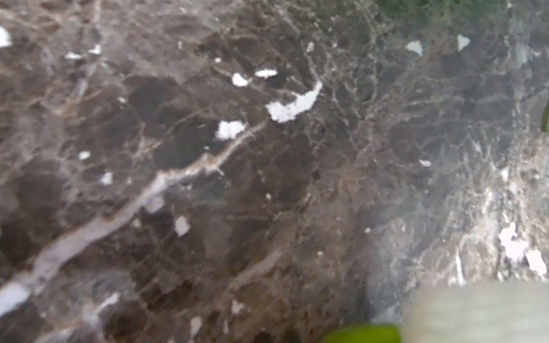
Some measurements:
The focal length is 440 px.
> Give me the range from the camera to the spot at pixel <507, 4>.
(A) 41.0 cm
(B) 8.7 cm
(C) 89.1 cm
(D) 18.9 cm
D
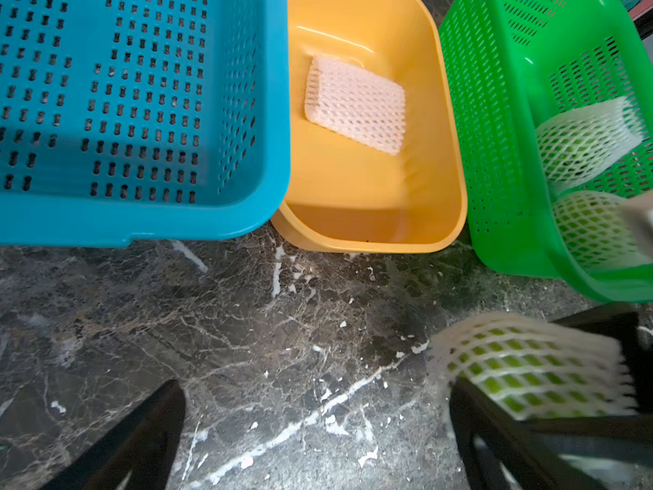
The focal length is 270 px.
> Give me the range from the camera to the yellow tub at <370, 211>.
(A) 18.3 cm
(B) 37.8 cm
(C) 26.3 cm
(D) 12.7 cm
C
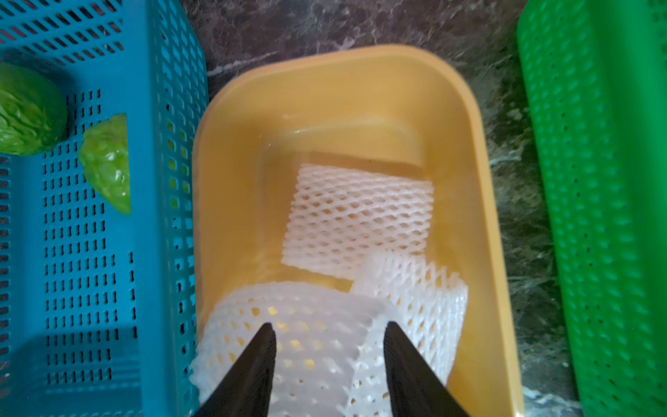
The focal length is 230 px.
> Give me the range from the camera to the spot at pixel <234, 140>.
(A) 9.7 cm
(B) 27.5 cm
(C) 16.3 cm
C
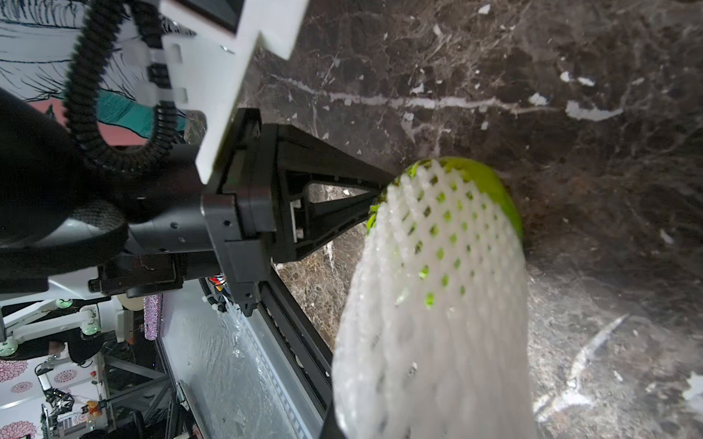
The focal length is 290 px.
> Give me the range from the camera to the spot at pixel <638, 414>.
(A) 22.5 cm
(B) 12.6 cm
B
